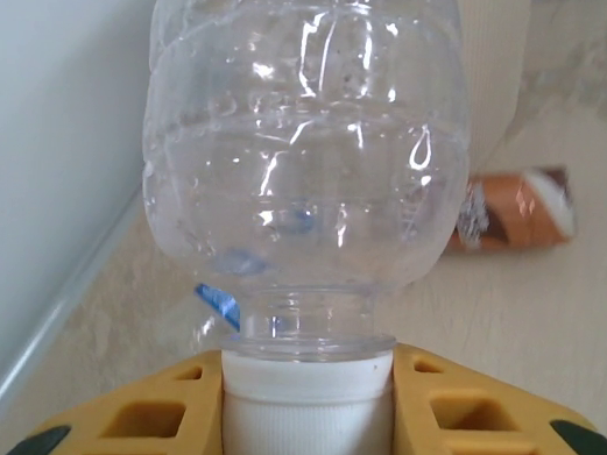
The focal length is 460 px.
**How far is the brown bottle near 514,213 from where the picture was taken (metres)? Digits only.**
0.311

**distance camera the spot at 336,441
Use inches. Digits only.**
2.9

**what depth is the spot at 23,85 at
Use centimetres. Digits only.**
48.3

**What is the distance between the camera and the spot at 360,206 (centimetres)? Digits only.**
8.4

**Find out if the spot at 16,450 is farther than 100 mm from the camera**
No.

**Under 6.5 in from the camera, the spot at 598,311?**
No.

